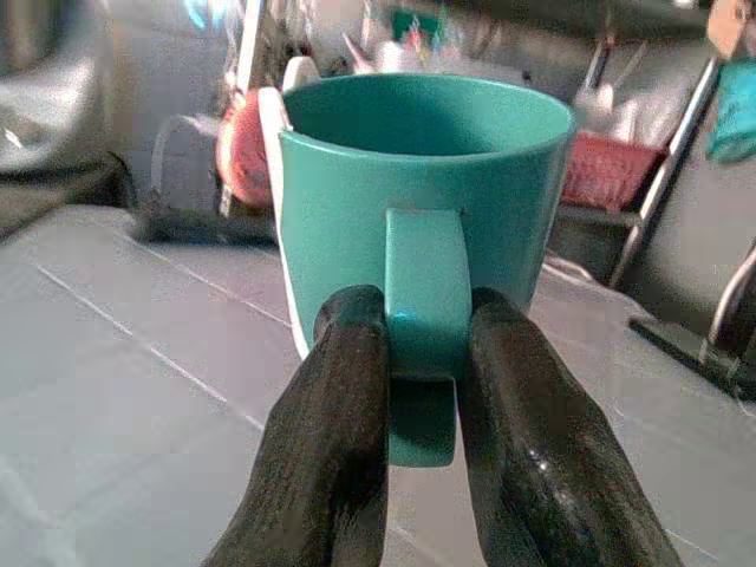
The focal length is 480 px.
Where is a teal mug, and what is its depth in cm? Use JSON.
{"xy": [416, 182], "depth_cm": 9.5}
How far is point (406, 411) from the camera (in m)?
0.089
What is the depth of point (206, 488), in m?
0.212
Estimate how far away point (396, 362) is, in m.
0.081
